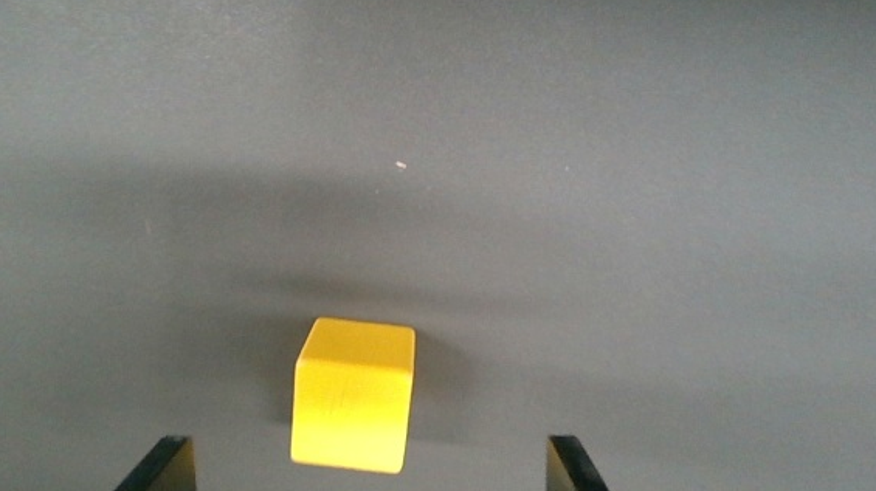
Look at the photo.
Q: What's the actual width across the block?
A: My estimate is 5.0 cm.
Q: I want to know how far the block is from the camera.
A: Depth: 25.1 cm.
